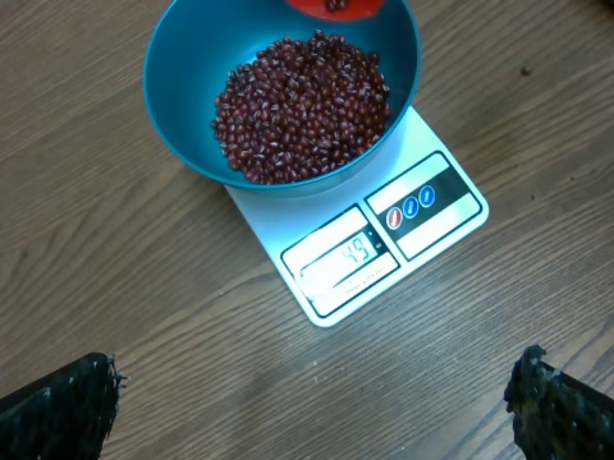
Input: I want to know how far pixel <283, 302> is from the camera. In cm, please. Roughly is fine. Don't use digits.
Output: Thirty-one centimetres.
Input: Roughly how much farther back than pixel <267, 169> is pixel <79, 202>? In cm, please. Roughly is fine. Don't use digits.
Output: Seven centimetres.
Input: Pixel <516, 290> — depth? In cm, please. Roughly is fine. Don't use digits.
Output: Twenty-nine centimetres.
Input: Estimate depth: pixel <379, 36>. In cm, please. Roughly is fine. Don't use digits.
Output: Twenty-eight centimetres.
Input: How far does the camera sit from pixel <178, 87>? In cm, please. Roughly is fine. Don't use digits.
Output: Twenty-eight centimetres.
